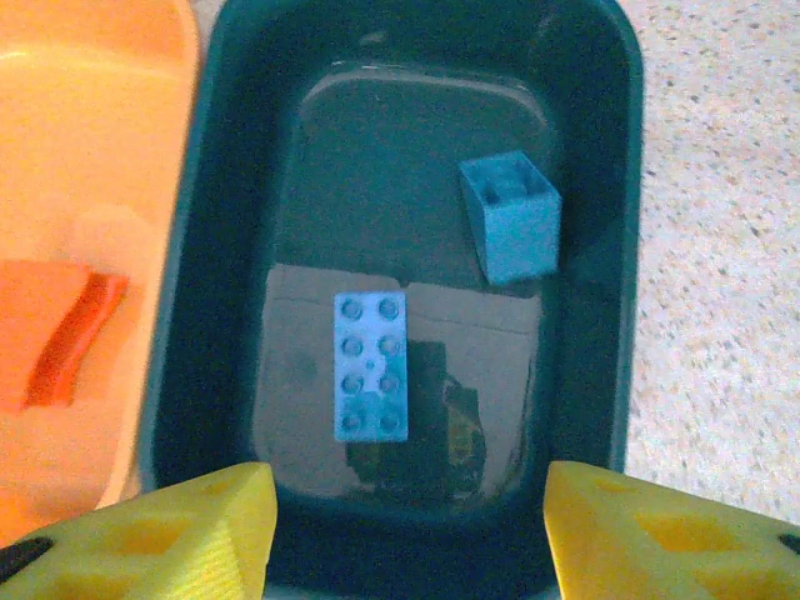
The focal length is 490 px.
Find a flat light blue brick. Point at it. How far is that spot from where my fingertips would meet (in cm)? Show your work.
Where the fingertips would meet: pixel (409, 486), depth ≈ 9.3 cm
Flat light blue brick: pixel (371, 366), depth ≈ 21.0 cm
Forward = object depth - fingertip depth = 21.0 - 9.3 = 11.7 cm
Right of the fingertips ≈ -1.4 cm
Down from the fingertips ≈ -0.8 cm
Distance = √(forward² + right² + down²) = √(11.7² + (-1.4)² + (-0.8)²) = 11.8 cm
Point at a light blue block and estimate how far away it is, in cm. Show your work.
Location: (510, 215)
Edge pixels: (502, 154), (530, 277)
Span in pixels = √((530 - 502)² + (277 - 154)²) = 126 px
Actual span ≈ 5.6 cm
Depth = focal length × actual span / span in pixels = 490 × 5.6 / 126 = 21.8 cm
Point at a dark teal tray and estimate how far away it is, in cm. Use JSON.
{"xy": [595, 250], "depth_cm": 19.1}
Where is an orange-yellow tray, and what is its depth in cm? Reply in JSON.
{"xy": [88, 150], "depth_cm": 24.5}
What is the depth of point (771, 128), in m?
0.244
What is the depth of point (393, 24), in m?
0.219
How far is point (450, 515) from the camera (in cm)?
22.0
